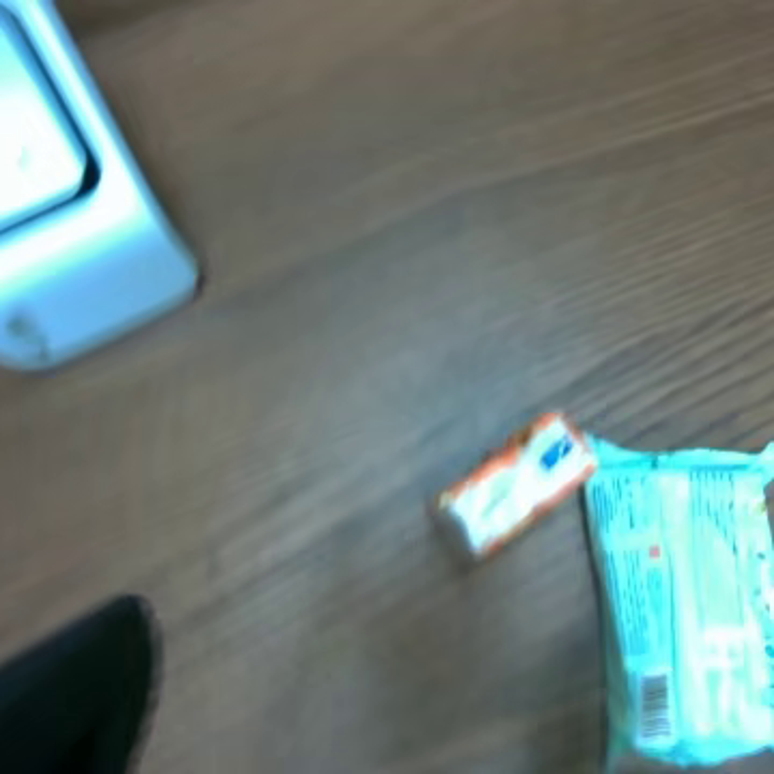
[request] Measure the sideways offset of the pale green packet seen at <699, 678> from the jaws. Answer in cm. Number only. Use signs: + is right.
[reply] 9.0
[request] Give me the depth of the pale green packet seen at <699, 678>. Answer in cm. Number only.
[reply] 27.0
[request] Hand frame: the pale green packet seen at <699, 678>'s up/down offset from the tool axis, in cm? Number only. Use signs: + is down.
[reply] 14.7
